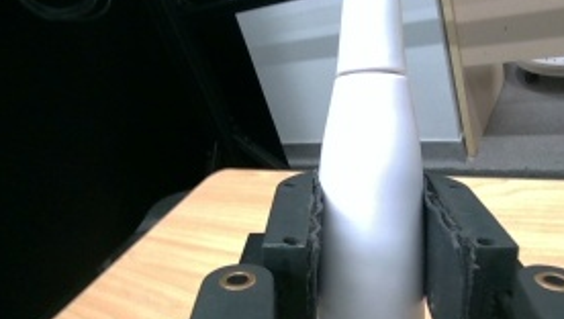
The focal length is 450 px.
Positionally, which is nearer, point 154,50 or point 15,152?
point 15,152

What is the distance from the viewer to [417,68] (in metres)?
1.362

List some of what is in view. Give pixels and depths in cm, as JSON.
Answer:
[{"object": "white handle", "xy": [370, 242], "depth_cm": 8.9}]

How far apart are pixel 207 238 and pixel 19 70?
37.63 inches

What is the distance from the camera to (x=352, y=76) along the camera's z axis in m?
0.098

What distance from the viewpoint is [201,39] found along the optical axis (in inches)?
57.00

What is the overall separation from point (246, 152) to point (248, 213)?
1.109 meters

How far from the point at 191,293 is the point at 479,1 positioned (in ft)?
3.734

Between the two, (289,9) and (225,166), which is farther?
(225,166)

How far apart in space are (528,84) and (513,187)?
5.078 feet

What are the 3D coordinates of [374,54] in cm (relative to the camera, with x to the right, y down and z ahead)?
(2.1, -2.3, 9.7)

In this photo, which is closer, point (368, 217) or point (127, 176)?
point (368, 217)

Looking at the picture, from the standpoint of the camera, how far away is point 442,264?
81mm

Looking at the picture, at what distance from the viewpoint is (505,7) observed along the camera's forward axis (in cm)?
115.3

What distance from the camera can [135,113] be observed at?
142.3cm

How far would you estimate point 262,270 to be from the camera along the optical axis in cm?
7.2

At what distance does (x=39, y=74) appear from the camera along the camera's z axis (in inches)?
47.73

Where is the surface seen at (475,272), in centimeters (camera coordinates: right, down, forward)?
(3.2, 1.9, 6.9)
